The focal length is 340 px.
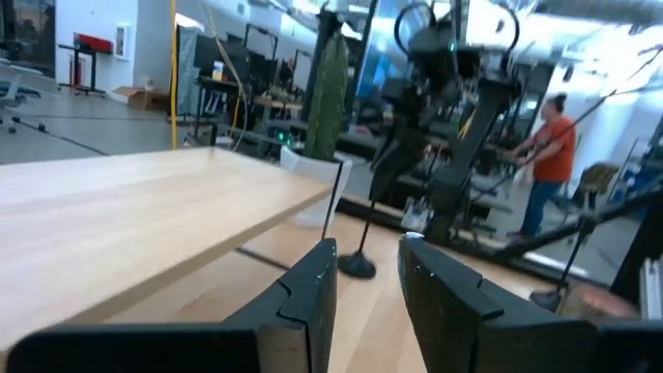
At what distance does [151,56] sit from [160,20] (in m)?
0.480

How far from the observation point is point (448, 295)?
0.070 m

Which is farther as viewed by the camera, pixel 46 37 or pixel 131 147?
pixel 46 37

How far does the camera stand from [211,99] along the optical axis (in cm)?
393.9

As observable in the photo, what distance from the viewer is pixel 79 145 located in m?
2.969

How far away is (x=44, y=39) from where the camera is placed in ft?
13.296

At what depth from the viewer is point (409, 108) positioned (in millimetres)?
496

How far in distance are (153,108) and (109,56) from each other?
80.9 cm

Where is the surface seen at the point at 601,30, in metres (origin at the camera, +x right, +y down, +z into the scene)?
(3.028, -1.808, 3.759)

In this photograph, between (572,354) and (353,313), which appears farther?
(353,313)

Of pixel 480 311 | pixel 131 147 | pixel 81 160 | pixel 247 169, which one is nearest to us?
pixel 480 311

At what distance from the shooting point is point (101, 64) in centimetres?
439.9

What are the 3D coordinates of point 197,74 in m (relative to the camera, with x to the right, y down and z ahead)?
(-1.574, -1.336, 3.840)

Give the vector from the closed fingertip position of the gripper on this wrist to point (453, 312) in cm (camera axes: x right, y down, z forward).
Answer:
(1.4, 0.6, -4.1)

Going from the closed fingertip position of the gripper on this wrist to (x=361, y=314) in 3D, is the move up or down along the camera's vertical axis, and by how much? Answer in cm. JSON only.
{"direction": "down", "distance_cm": 14.2}

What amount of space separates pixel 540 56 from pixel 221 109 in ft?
12.756

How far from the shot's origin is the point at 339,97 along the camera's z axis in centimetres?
61.9

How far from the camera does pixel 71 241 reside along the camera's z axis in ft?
0.595

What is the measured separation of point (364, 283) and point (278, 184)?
8.80 inches

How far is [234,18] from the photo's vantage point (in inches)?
161.65

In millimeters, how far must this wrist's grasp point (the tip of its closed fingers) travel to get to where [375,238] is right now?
601

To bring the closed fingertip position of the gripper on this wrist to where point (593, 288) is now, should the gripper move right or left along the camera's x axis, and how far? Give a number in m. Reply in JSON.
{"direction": "right", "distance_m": 0.360}

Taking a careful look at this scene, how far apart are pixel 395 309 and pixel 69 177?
396 millimetres

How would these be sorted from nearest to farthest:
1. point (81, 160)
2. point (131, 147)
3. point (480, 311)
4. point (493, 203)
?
point (480, 311) → point (81, 160) → point (493, 203) → point (131, 147)

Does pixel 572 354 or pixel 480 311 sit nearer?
pixel 572 354

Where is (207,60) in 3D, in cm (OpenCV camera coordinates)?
(-145.3, -148.8, 383.4)

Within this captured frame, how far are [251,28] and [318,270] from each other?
4.662 meters
